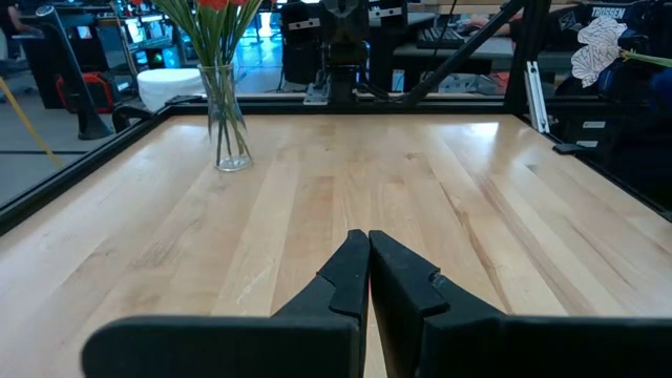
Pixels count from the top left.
Estimate depth: point (x=540, y=107).
A: 2.914 metres
B: 1.393 metres
C: 6.093 metres
D: 0.666 metres
D: 0.666 metres
Does point (x=190, y=120) or point (x=646, y=357) sit farther from the camera?
A: point (x=190, y=120)
B: point (x=646, y=357)
A: point (x=190, y=120)
Tell me the distance between the camera and point (x=419, y=356).
A: 0.063 metres
B: 0.133 metres
C: 0.044 metres
D: 0.092 metres
A: 0.063 metres
camera to point (x=102, y=75) distance pls
A: 3.555 metres
B: 2.226 metres
A: 3.555 metres
Is point (x=113, y=82) nearer to the point the photo was taken from than point (x=538, y=247)?
A: Yes
B: No
B: No
Distance of point (x=646, y=357) relative to point (x=102, y=75)?
A: 6.372 metres
B: 4.516 metres
B: 4.516 metres
What's the straight distance from point (x=113, y=82) over to point (x=190, y=120)?
A: 1.837 metres
B: 3.786 metres
C: 0.891 metres
D: 0.432 metres
B: 3.786 metres
how far apart point (x=540, y=107) and point (x=419, y=356)
A: 0.741 metres
B: 0.447 metres
A: 0.741 metres
